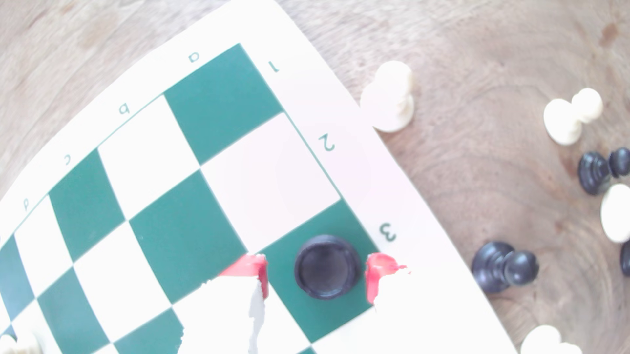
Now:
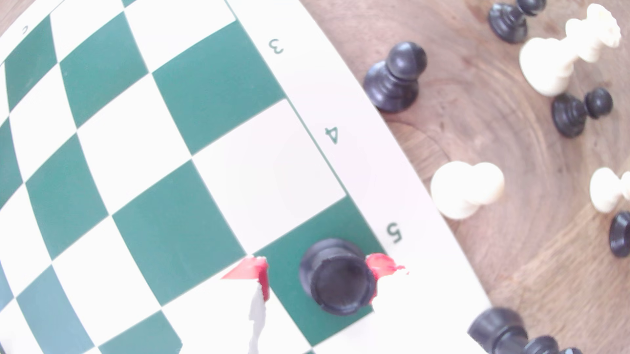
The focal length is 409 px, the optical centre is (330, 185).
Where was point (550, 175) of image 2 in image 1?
[611, 315]
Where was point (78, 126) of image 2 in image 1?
[170, 300]
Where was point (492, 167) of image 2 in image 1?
[574, 351]
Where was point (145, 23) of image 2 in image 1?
[232, 189]
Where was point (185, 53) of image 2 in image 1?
[289, 235]
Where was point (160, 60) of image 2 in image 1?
[260, 241]
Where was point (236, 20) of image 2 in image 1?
[341, 197]
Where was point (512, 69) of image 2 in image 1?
[594, 223]
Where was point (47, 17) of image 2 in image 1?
[95, 148]
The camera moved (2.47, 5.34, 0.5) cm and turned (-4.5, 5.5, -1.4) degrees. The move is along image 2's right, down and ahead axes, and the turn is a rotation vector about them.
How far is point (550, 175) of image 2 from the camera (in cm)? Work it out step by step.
Same point in image 1: (611, 315)
Lens distortion: too large to triangulate
Depth by eye ≈ 13.5 cm
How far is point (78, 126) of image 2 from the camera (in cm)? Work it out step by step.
Same point in image 1: (170, 300)
Lens distortion: too large to triangulate
Depth by eye ≈ 12.5 cm
